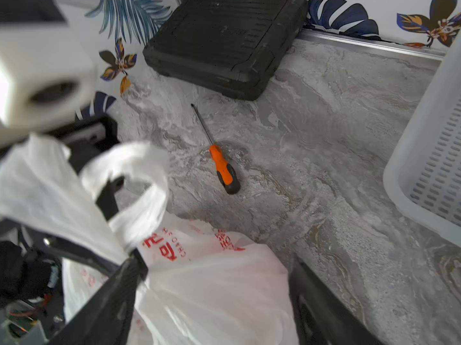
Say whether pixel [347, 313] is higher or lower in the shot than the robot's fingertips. lower
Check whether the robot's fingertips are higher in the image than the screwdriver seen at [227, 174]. no
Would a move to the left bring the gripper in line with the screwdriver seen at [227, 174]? no
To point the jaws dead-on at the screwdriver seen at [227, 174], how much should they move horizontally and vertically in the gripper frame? right: 0.8 in, down: 5.1 in
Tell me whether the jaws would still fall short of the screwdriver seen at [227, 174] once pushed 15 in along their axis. no
